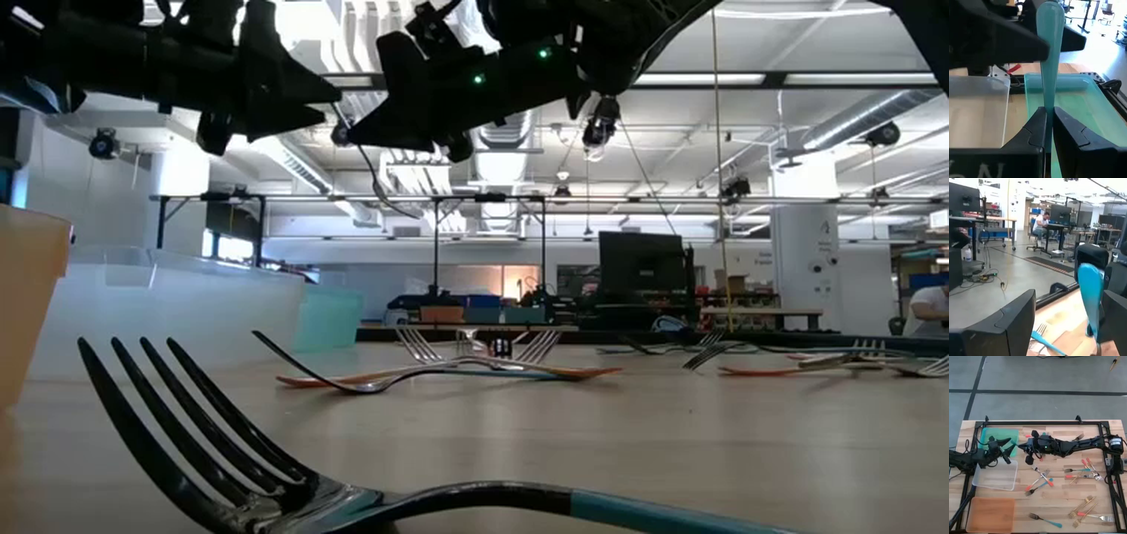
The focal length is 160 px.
### Shift the hand to face the handle seen at 1089,292: how much over and up or down? Give it in millimeters.
Needs 13 mm to the right and 5 mm up to point at the handle seen at 1089,292.

